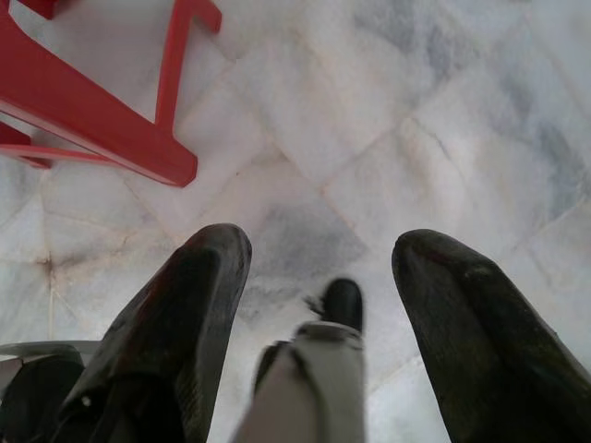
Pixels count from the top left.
Is distance camera to the point at (236, 233) smaller than 2 inches? Reply YES or NO.
NO
Let me know the depth of the point at (583, 288). (in inches)
23.3 inches
Is the separation between the point at (399, 286) and the camera under 2 inches? Reply YES or NO.
NO
